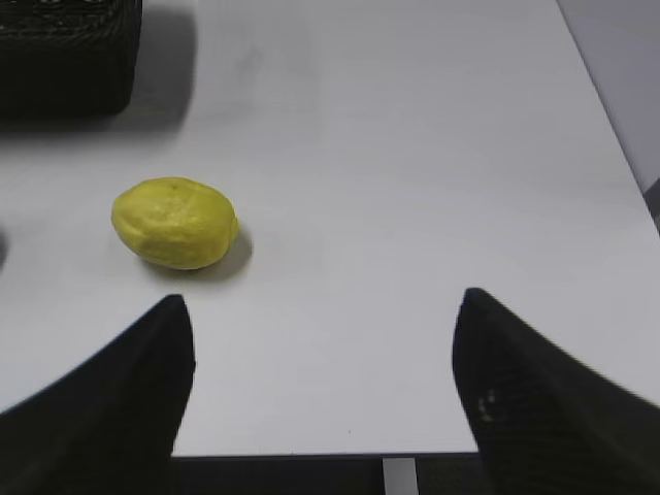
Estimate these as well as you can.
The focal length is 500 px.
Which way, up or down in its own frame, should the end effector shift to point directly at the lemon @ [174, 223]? down
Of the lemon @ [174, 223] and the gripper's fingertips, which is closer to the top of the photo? the lemon @ [174, 223]
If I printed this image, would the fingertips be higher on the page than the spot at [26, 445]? yes
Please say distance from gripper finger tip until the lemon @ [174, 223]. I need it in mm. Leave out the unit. 241
